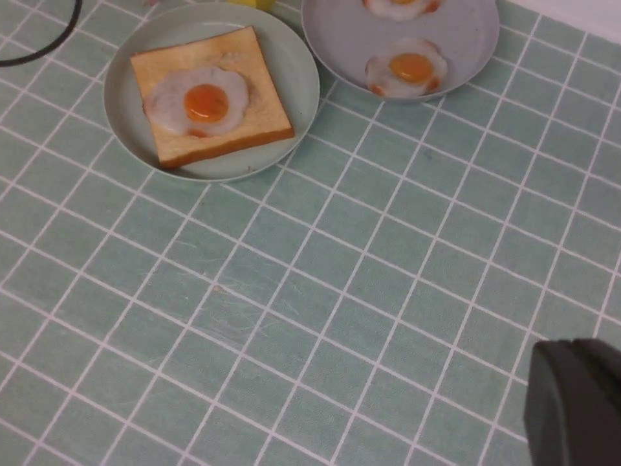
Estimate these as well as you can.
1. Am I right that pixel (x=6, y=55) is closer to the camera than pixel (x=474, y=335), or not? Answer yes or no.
no
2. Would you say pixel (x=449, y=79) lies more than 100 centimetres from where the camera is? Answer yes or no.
no
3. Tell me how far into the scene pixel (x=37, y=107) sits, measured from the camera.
55.1 centimetres
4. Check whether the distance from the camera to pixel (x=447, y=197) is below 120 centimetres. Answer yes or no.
yes
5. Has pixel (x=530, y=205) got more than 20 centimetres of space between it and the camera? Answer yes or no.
yes
